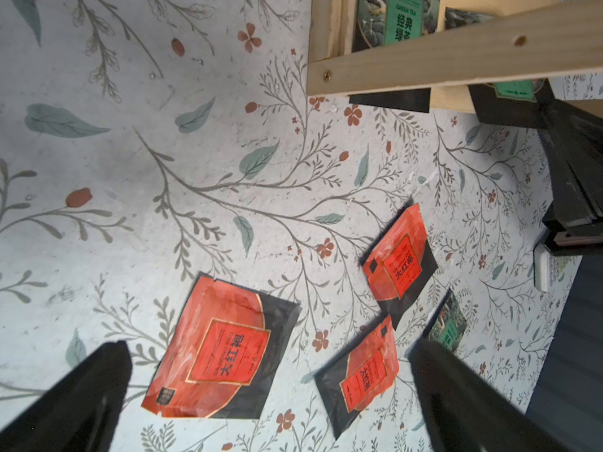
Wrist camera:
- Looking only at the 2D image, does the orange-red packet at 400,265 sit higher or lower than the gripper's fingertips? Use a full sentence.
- The orange-red packet at 400,265 is higher in the 2D image.
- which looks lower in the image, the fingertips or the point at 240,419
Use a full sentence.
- In the image, the point at 240,419 appears lower than the fingertips.
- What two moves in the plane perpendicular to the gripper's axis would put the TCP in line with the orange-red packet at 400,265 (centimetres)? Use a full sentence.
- It's 12.0 centimetres to the right and 9.4 centimetres down in the gripper's frame.
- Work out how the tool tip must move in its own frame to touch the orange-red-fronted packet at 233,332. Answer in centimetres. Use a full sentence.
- It's 2.2 centimetres to the left, 8.0 centimetres down and 7.2 centimetres forward in the gripper's frame.
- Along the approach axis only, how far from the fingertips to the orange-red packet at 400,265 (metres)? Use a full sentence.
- Measured along the approach axis, the fingertips are short of the orange-red packet at 400,265 by 0.149 metres.
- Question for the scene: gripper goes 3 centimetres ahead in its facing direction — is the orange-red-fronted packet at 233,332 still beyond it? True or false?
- True
